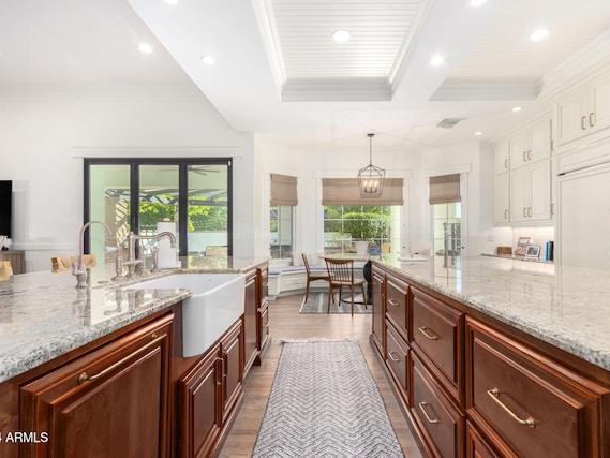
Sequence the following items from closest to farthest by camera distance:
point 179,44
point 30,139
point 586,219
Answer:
point 179,44
point 586,219
point 30,139

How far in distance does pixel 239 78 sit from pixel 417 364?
2998 millimetres

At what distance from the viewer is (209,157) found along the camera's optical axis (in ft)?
16.3

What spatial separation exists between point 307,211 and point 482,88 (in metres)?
3.52

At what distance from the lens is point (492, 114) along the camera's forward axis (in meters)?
4.17

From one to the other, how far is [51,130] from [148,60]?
2.21 metres

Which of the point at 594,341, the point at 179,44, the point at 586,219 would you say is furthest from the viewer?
the point at 586,219

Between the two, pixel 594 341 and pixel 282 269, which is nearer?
pixel 594 341

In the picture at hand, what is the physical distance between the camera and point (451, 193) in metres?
5.71

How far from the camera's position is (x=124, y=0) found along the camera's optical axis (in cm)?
274

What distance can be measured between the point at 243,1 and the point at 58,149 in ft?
14.2

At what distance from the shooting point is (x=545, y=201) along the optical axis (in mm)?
4105

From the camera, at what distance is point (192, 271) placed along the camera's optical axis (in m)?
2.11

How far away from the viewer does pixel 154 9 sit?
221 centimetres

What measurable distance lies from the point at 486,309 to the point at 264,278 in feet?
7.23

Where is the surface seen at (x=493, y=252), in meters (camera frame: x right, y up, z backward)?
(3.17, -0.40, -5.29)

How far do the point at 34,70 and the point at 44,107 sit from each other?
2.63ft

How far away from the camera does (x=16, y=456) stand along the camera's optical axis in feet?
1.97

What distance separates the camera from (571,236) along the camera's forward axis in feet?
11.1

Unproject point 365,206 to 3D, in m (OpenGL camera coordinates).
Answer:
(1.21, 0.45, -6.41)

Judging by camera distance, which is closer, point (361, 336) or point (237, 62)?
point (237, 62)

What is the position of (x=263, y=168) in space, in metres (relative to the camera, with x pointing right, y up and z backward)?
(-0.73, 1.06, -5.67)

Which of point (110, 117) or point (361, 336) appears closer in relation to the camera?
point (361, 336)
